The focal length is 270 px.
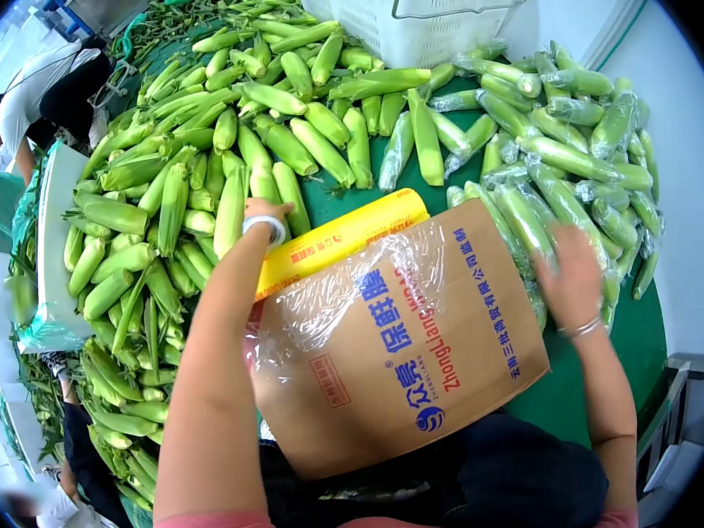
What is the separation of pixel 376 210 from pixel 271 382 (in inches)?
13.36

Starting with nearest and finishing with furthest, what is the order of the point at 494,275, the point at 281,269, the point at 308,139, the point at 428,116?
the point at 494,275
the point at 281,269
the point at 428,116
the point at 308,139

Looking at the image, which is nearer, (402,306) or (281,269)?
(402,306)

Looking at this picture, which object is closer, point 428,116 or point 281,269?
point 281,269

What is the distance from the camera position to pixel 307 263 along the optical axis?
456 mm

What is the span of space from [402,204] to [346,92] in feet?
1.010

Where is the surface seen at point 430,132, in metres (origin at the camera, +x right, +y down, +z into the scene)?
(0.174, -0.285, 0.523)

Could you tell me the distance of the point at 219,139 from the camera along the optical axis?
535 millimetres

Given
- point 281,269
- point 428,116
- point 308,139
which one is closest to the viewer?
point 281,269

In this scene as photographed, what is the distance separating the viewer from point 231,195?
0.501 m

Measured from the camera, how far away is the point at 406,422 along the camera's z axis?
1.060 feet

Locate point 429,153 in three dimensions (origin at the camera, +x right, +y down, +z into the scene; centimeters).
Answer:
(17.0, -23.6, 53.3)

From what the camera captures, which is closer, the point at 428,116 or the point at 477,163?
the point at 428,116

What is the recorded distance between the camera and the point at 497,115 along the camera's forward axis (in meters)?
0.493

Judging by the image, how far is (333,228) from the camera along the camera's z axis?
1.555 ft

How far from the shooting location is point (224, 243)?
19.09 inches

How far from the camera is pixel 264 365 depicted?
0.345m

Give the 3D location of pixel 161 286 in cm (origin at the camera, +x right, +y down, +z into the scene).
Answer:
(-42.0, 5.1, 48.9)

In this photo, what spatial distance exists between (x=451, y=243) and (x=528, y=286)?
0.193 metres

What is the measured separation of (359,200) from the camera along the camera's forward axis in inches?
23.34

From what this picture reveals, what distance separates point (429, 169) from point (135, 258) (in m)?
0.666

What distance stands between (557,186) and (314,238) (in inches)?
18.04

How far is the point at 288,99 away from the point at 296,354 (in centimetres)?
54.6
